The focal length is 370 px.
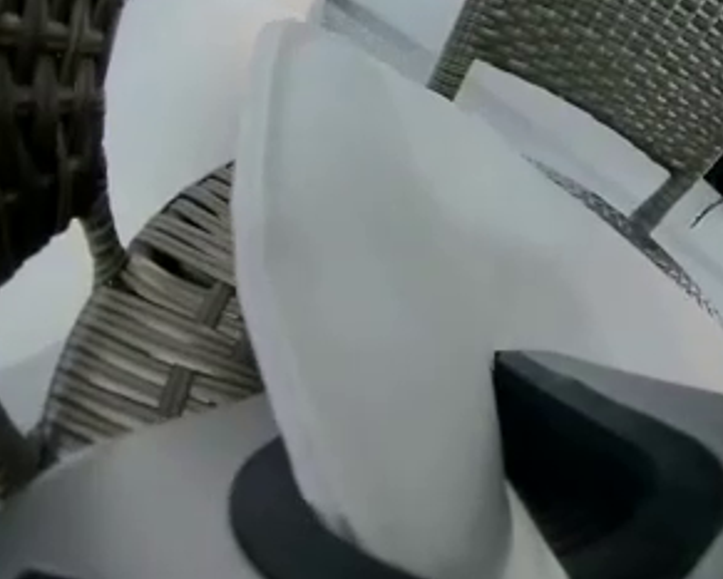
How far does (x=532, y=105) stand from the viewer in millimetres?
433

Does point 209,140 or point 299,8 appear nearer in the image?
point 209,140

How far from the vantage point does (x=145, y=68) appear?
0.305 metres

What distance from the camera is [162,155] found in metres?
0.286

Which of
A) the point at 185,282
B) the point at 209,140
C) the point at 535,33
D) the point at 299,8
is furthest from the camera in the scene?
the point at 299,8

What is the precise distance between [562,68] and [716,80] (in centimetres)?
13.5

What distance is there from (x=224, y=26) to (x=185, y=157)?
0.516ft

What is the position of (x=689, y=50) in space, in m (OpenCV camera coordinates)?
(0.237, -0.166, 0.167)

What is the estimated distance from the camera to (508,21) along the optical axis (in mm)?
189

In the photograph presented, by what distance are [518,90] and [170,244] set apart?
471mm

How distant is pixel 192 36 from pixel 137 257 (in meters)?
0.297

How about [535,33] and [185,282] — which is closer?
[185,282]

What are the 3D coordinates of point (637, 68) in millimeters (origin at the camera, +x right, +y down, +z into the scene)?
(199, -156, 192)

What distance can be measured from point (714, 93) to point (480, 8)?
20.6 cm

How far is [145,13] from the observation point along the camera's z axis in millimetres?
328

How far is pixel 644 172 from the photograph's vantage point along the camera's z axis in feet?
1.343

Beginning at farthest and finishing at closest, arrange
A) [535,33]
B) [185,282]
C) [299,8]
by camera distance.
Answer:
[299,8] → [535,33] → [185,282]

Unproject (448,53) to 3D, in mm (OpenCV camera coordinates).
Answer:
(52, -156, 213)

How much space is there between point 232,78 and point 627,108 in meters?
0.343

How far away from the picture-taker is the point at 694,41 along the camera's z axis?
0.529 feet

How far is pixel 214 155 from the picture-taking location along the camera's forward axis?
292mm

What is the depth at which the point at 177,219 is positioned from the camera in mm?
154

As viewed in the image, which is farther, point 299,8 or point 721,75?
point 299,8
